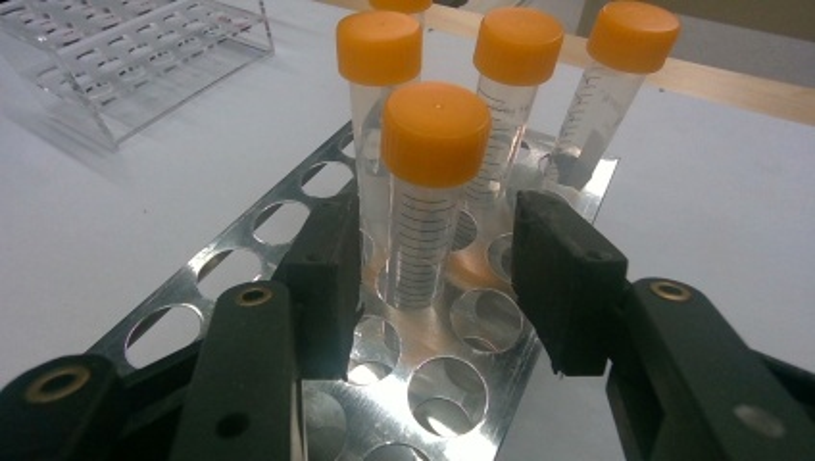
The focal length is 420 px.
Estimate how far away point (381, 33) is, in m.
0.10
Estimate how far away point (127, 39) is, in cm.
25.8
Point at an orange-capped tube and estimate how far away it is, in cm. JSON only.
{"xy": [437, 114], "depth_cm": 7.8}
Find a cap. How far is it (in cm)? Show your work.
Location: (377, 33)
Edge pixels: (337, 48), (419, 48)
Apparent size = 419 − 337 = 82 px
Actual size ≈ 2.0 cm
Depth = focal length × actual size / apparent size = 420 × 2.0 / 82 = 10.2 cm
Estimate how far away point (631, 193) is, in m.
0.25
